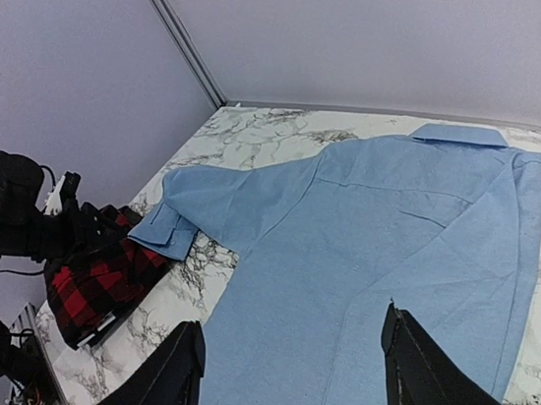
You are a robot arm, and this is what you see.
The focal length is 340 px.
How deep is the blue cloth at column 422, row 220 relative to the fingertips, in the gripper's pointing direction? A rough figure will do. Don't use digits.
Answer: twenty-six centimetres
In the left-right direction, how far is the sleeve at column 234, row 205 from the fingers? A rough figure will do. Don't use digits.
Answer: left by seven centimetres
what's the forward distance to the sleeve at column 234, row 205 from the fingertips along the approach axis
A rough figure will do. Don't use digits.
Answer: thirty-nine centimetres
